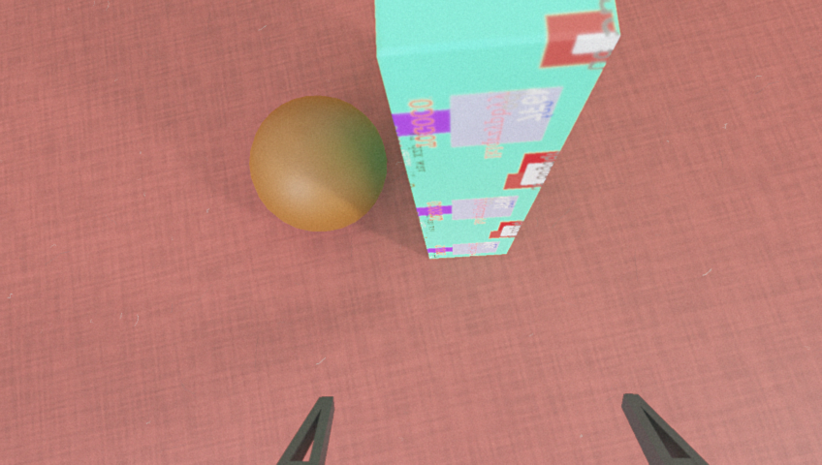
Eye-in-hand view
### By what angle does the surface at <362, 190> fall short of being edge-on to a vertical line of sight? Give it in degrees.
about 24°

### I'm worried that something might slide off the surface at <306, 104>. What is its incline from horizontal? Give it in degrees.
about 37°

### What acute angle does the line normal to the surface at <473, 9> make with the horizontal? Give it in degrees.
about 90°

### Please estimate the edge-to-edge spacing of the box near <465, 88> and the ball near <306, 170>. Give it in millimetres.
about 15 millimeters

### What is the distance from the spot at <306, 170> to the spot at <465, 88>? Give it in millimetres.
about 117 millimeters

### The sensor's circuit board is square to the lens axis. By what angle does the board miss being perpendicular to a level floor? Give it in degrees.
about 76°

